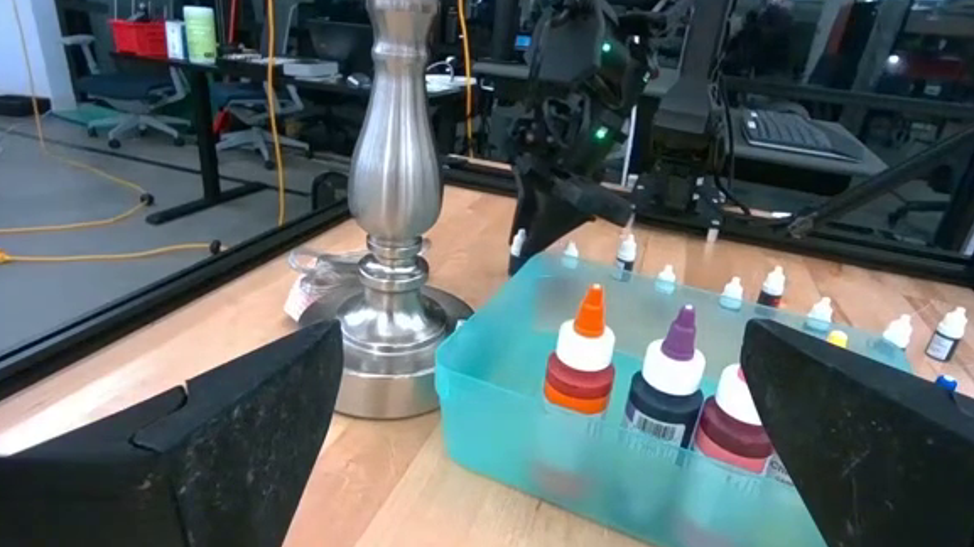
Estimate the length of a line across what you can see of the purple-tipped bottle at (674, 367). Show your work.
True span ≈ 6.2 cm
Endpoints: (654, 436), (692, 308)
Apparent span = √((692 − 654)² + (436 − 308)²) = 134 px
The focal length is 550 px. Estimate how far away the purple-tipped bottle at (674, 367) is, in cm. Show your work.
Depth = focal length × true span / apparent span = 550 × 6.2 / 134 = 25.4 cm
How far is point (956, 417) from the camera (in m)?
0.065
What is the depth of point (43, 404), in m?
0.312
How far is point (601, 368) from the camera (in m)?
0.265
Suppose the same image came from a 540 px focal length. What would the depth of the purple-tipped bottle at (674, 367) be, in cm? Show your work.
Depth = focal length × true span / apparent span = 540 × 6.2 / 134 = 25.0 cm
